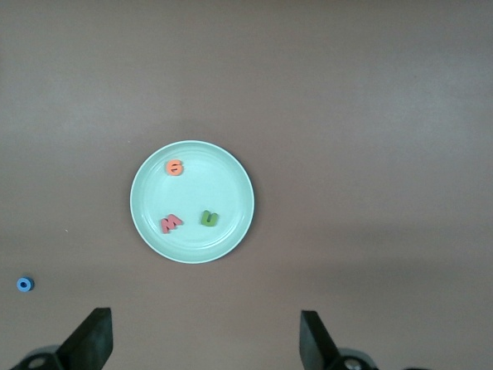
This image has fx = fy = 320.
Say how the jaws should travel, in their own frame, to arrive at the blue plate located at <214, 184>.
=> 1.1 centimetres left / 4.3 centimetres up / 36.8 centimetres forward
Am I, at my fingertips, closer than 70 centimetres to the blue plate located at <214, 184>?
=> yep
